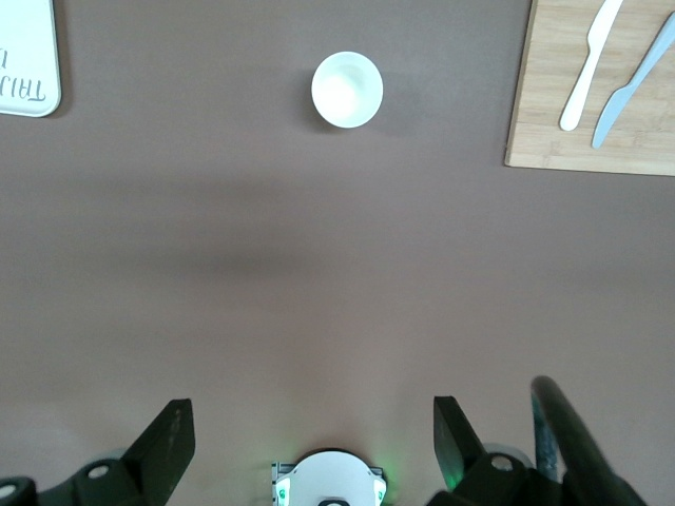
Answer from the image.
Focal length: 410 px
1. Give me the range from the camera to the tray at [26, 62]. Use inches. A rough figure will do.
19 inches
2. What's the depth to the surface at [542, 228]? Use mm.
573 millimetres
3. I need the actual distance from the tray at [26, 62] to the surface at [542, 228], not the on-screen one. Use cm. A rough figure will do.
69 centimetres
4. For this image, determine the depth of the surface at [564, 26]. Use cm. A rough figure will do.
48 centimetres
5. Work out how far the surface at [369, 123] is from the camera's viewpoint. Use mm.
523 millimetres
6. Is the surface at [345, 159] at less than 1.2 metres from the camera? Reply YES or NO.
YES
